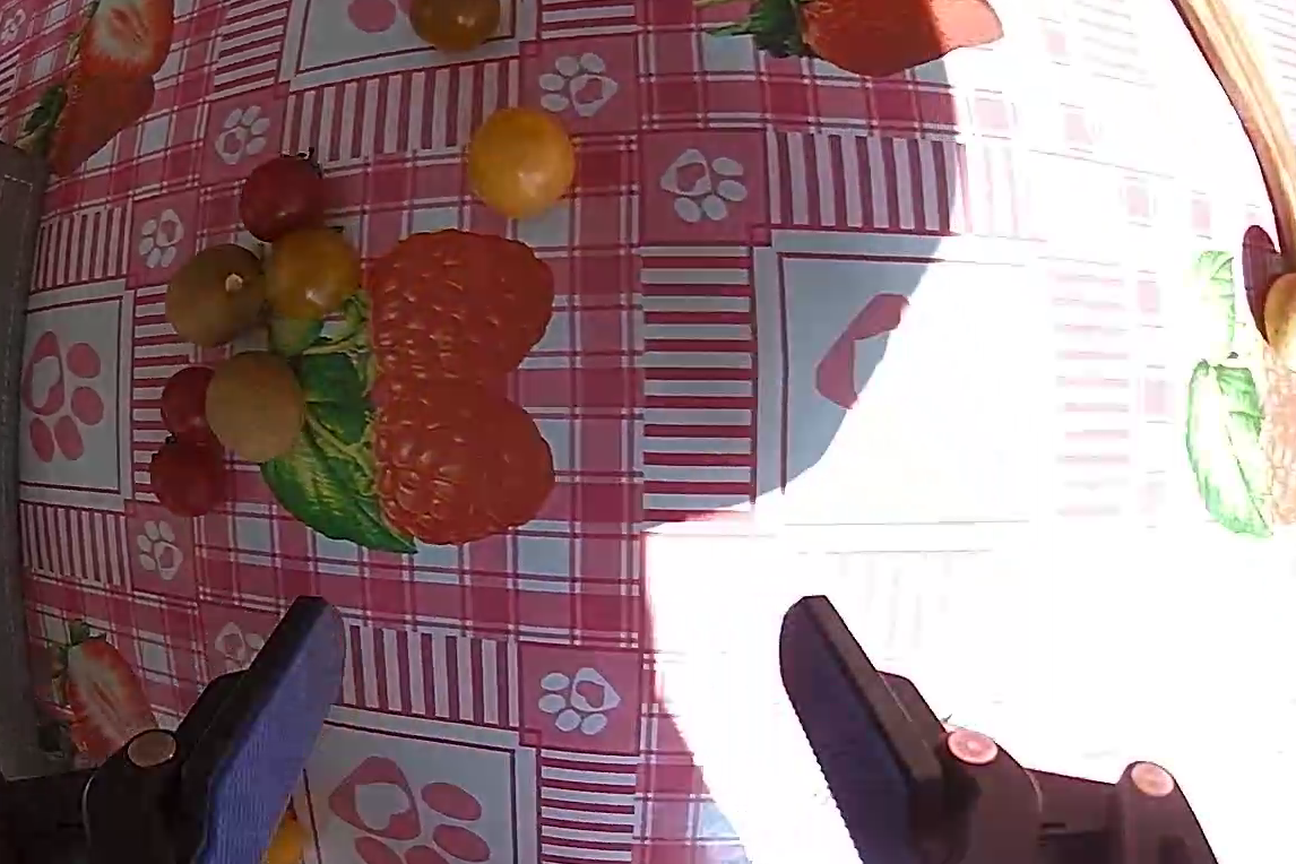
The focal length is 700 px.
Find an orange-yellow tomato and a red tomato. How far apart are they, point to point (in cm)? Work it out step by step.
Orange-yellow tomato: at (523, 162), depth ~ 13.9 cm
Red tomato: at (183, 396), depth ~ 15.9 cm
Difference across the image ~ 10.0 cm
Depth difference = 15.9 - 13.9 = 2.0 cm
Total distance = sqrt(difference across the image**2 + depth difference**2) = sqrt(10.0**2 + 2.0**2) = 10.2 cm
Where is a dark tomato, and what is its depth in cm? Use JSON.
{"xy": [284, 192], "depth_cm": 15.2}
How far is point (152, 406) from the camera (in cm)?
17.9
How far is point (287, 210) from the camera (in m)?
0.15
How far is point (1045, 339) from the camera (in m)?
0.14
